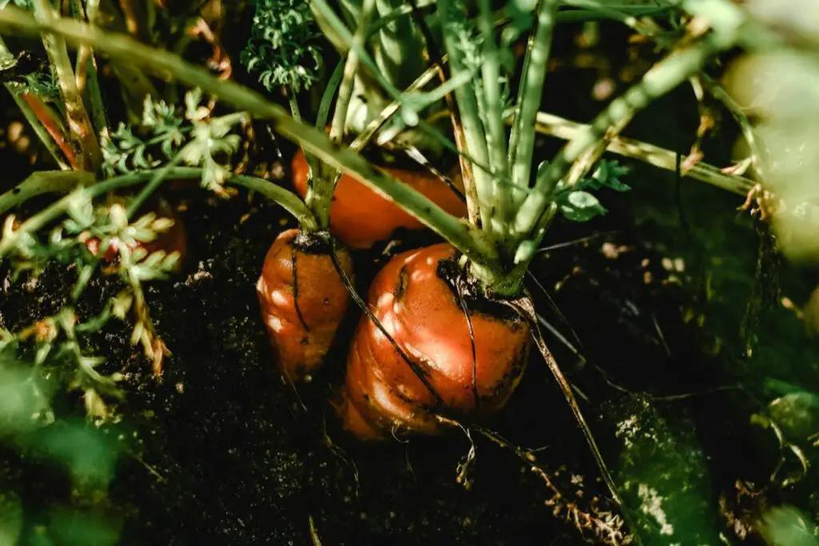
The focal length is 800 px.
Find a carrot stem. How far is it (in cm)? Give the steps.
Position in the image: (642, 154)
Opposite edges: (512, 114), (753, 185)
Apparent span = √((753 − 512)² + (185 − 114)²) = 251 px
Real span ≈ 7.0 cm
Distance = focal length × real span ÷ apparent span = 800 × 7.0 ÷ 251 = 22.3 cm
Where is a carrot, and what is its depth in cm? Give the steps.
Position in the image: (430, 349)
Opposite edges: (351, 432), (479, 299)
Apparent span = √((479 − 351)² + (432 − 299)²) = 185 px
Real span ≈ 5.0 cm
Distance = focal length × real span ÷ apparent span = 800 × 5.0 ÷ 185 = 21.6 cm
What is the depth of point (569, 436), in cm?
24.9
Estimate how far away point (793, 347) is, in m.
0.275
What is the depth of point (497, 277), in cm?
20.2
